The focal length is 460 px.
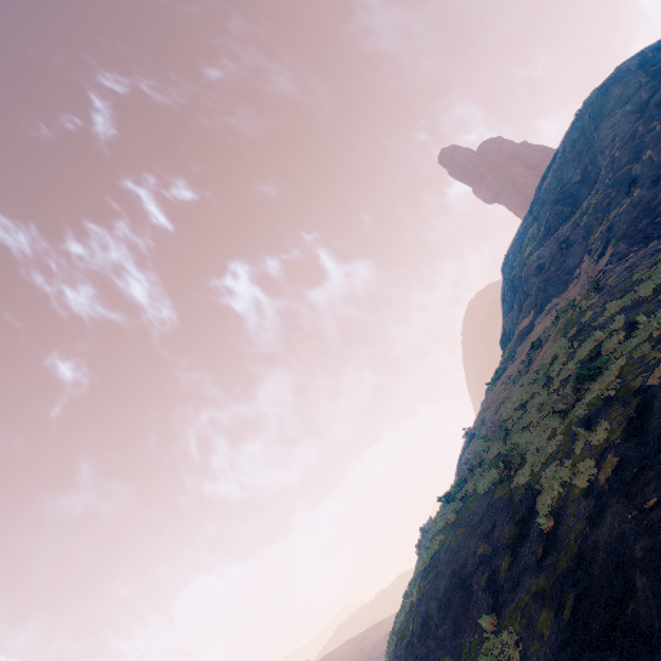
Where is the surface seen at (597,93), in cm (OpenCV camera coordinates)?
(2548, -2255, 4336)

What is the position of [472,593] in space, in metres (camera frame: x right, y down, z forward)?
(4.28, 7.83, 13.71)

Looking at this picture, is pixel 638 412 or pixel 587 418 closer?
pixel 638 412

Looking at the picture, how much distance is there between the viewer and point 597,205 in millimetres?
33615

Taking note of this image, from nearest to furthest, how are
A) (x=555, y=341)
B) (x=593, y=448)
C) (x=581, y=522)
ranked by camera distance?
(x=581, y=522), (x=593, y=448), (x=555, y=341)

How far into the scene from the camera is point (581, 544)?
10.2m

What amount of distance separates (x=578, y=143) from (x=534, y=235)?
9.60m

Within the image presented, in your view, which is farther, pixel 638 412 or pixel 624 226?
pixel 624 226

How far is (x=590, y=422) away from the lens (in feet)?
41.9

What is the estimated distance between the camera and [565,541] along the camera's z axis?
426 inches

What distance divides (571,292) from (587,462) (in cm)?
2130

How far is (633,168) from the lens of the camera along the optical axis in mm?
31459

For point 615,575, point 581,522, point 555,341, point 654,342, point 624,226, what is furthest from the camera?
point 624,226

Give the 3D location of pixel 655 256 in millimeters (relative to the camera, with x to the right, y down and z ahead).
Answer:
(14908, -3373, 20852)

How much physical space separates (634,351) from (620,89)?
3767 centimetres

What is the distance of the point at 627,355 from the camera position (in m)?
13.9

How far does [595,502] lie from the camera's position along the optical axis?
415 inches

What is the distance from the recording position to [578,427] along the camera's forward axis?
43.1 ft

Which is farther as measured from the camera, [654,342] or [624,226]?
[624,226]

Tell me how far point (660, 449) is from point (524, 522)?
477cm

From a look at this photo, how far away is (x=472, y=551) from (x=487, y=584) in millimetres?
1445

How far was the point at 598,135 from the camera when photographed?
4030cm

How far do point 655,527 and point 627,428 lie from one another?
284 centimetres
